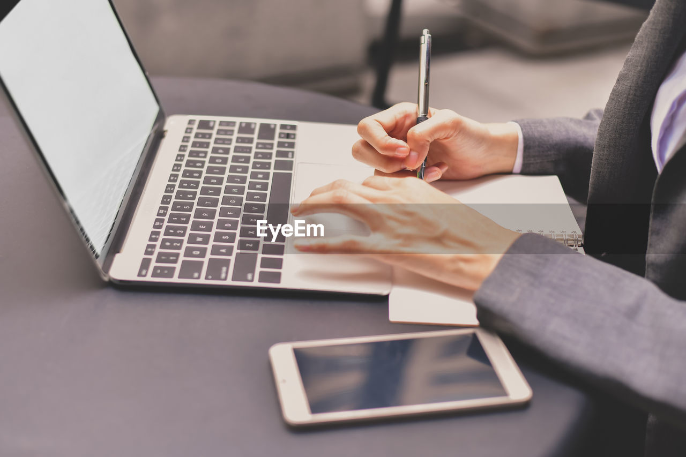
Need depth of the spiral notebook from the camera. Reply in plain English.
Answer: The spiral notebook appears at a camera distance of 735 mm.
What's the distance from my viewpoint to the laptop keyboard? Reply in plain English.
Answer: From the viewpoint of this photo, the laptop keyboard is 715 mm away.
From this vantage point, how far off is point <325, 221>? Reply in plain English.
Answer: The camera sees point <325, 221> at a depth of 698 mm.
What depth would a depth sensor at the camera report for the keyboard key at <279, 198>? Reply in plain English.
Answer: The depth of the keyboard key at <279, 198> is 732 mm.
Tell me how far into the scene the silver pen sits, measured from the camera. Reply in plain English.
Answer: The estimated depth of the silver pen from the camera is 761 mm.
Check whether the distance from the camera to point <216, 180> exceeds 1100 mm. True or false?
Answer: False.
